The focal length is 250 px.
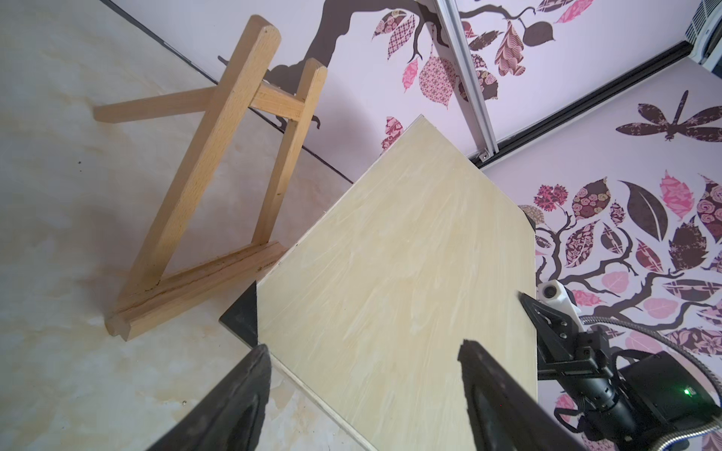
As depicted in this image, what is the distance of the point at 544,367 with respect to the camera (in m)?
0.320

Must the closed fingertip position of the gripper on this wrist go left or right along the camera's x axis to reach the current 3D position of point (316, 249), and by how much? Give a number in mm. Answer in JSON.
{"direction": "left", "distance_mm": 35}

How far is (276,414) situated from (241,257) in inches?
7.27

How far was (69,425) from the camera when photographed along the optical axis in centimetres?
18.7

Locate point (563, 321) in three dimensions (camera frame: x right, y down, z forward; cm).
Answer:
(26.5, 12.9, 33.4)

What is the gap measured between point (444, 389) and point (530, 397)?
0.159 m

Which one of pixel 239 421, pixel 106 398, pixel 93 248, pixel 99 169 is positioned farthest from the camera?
pixel 99 169

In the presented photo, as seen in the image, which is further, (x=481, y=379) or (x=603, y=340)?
(x=603, y=340)

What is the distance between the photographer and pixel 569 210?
738mm

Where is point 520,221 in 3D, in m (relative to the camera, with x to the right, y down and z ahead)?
(0.266, 0.008, 0.426)

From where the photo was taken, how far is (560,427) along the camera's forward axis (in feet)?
0.201

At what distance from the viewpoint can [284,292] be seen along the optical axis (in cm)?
16.7

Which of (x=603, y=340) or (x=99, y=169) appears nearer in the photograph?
(x=99, y=169)

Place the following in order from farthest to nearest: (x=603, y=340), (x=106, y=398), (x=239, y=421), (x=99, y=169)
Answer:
(x=603, y=340) > (x=99, y=169) > (x=106, y=398) > (x=239, y=421)

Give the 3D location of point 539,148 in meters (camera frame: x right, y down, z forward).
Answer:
(0.583, -0.212, 0.832)

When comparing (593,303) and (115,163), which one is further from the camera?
(593,303)

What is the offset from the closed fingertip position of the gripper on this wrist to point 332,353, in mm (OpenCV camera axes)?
(-20, 34, 72)

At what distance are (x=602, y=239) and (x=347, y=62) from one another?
785 millimetres

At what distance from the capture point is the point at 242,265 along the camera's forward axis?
0.288 meters

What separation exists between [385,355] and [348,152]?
64.6 centimetres

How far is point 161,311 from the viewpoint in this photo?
0.224 metres

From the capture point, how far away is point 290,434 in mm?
312

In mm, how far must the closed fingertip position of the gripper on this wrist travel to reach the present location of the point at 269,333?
82

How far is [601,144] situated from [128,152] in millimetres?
1083

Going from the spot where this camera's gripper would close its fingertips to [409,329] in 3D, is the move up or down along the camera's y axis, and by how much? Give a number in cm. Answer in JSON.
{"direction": "down", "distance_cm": 3.5}

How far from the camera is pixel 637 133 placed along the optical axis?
700 millimetres

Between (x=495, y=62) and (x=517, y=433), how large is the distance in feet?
2.477
